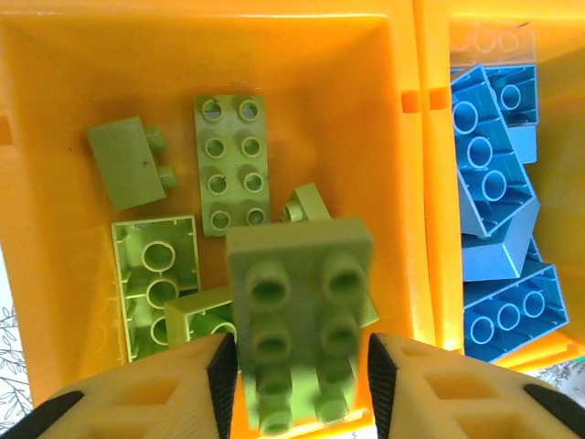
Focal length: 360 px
Prompt: Does the camera see the spot at pixel (404, 126) from a shorter distance than the spot at pixel (521, 412)? Yes or no?
Response: No

Prompt: Estimate depth: the spot at pixel (570, 319). (Unit: cm)
Response: 18.9 centimeters

Prompt: Checking: how far is the spot at pixel (272, 156) from my camera right now? (Unit: cm)
Response: 17.5 centimeters

Prompt: Tell me: the spot at pixel (174, 308) or the spot at pixel (49, 160), which is nearer the camera?
Response: The spot at pixel (49, 160)

Prompt: For the log: distance between the spot at pixel (272, 156) and the spot at pixel (49, 160)? (Unit: cm)
Response: 9.8 centimeters

Prompt: What depth does the camera see the spot at pixel (559, 102) at? (Unit: cm)
Response: 17.6 centimeters

Prompt: Estimate the true distance between the spot at pixel (570, 319) and the spot at pixel (404, 126). (Unit: cm)
Response: 16.1 centimeters

